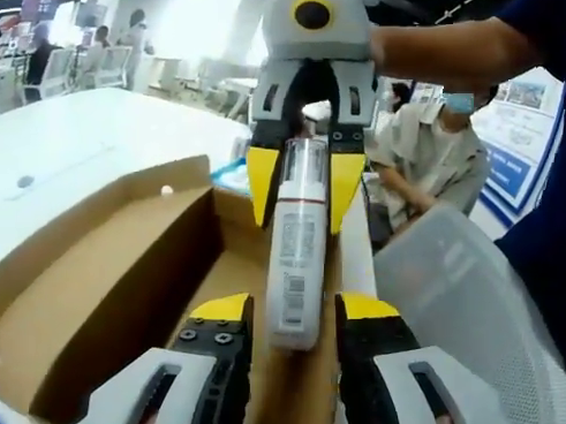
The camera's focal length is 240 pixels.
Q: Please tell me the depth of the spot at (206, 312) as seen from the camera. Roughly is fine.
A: About 9 cm from the camera.
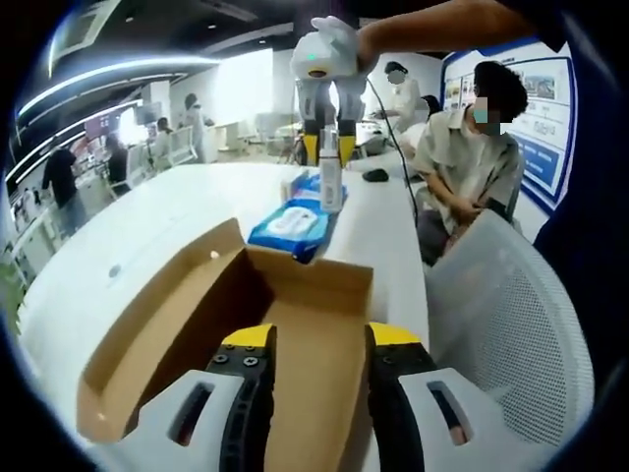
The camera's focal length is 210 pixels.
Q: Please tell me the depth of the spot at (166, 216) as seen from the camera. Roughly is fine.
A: About 46 cm from the camera.
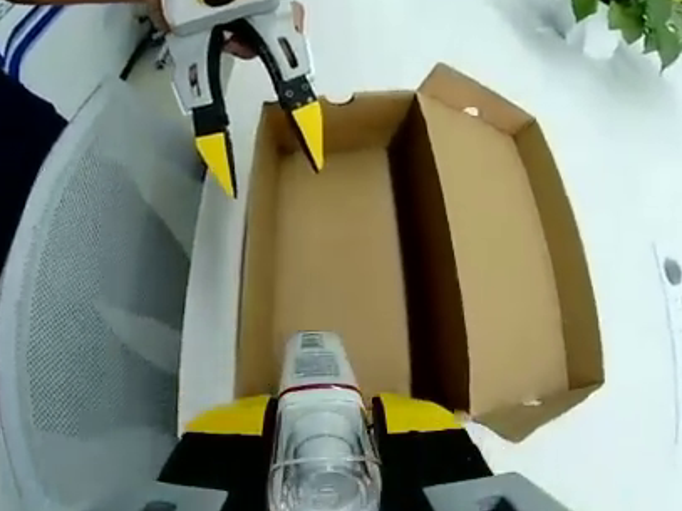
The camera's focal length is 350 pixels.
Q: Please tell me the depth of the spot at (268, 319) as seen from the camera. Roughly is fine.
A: About 31 cm from the camera.
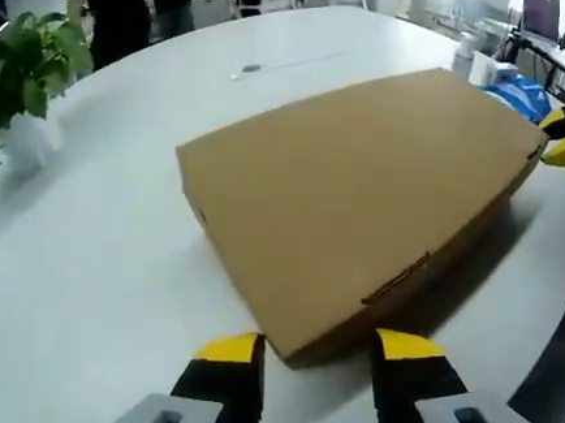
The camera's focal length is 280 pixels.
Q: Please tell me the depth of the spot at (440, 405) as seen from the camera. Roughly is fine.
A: About 5 cm from the camera.
